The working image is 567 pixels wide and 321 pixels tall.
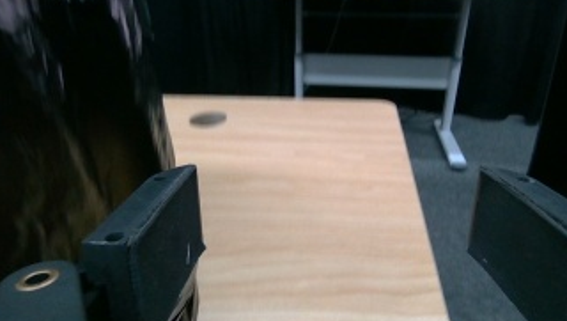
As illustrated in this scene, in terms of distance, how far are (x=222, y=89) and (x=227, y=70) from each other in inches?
4.75

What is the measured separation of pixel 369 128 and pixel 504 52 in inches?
68.28

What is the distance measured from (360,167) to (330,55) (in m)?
1.59

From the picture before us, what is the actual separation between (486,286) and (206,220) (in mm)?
971

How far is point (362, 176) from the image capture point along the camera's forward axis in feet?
1.22

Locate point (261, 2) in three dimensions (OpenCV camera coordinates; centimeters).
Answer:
(-11.0, -80.4, 196.6)

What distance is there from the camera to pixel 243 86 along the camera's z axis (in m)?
2.21

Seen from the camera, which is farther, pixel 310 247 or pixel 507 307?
pixel 507 307

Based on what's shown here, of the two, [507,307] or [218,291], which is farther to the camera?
[507,307]

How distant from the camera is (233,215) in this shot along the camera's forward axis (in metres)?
0.33

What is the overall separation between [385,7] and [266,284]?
1814mm

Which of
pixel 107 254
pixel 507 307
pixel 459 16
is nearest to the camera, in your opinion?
pixel 107 254

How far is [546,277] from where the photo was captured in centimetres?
7.0

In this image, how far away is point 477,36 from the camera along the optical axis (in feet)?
5.96

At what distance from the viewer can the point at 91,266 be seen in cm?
6.6

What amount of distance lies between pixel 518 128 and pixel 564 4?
59.0 cm

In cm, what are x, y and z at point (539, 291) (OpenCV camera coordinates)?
(5.0, 2.6, 7.2)

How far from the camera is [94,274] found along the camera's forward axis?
2.62 inches

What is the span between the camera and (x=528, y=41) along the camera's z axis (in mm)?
1773

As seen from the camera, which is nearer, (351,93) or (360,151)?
(360,151)

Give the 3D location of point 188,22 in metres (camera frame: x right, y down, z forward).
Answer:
(-0.488, -0.717, 2.017)

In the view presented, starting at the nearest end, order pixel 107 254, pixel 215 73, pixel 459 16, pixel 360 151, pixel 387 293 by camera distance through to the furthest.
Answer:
pixel 107 254 → pixel 387 293 → pixel 360 151 → pixel 459 16 → pixel 215 73

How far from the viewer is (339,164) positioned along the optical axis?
39.4cm
